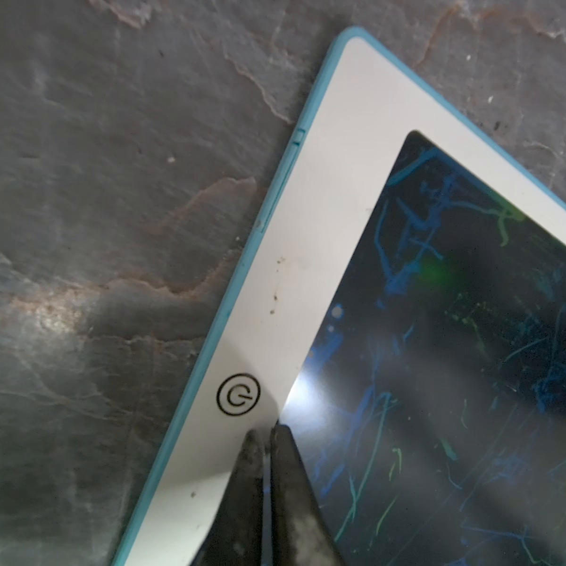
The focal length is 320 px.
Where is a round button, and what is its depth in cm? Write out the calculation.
Location: (241, 390)
Endpoints: (217, 395), (260, 395)
Span in pixels = 260 - 217 = 43 px
Actual span ≈ 1.2 cm
Distance = focal length × actual span / span in pixels = 320 × 1.2 / 43 = 8.9 cm
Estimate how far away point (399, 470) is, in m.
0.12
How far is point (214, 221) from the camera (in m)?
0.08
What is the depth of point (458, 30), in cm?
9.1
